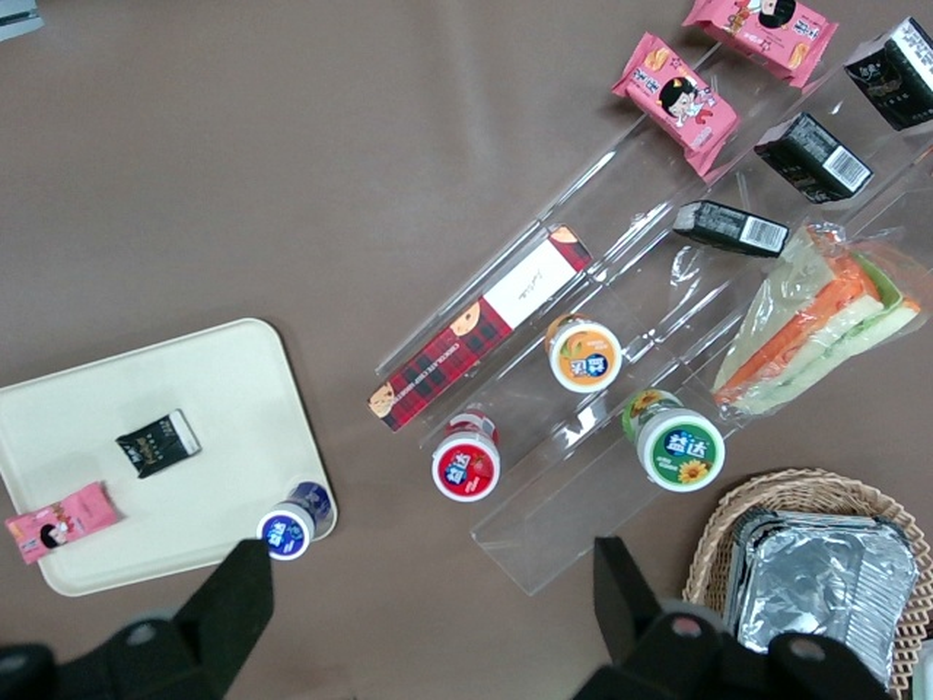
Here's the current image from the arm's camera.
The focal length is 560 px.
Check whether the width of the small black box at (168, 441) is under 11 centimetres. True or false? True.
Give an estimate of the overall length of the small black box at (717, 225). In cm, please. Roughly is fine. 8 centimetres.
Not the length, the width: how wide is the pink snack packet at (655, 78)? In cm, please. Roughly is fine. 5 centimetres.
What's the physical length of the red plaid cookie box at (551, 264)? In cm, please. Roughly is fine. 23 centimetres.
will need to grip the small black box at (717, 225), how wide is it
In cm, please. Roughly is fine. 3 centimetres.
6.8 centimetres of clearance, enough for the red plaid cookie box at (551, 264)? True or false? True.
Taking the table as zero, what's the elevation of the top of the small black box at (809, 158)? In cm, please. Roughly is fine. 15 centimetres.
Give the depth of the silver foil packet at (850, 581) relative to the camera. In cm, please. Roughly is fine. 55 centimetres.
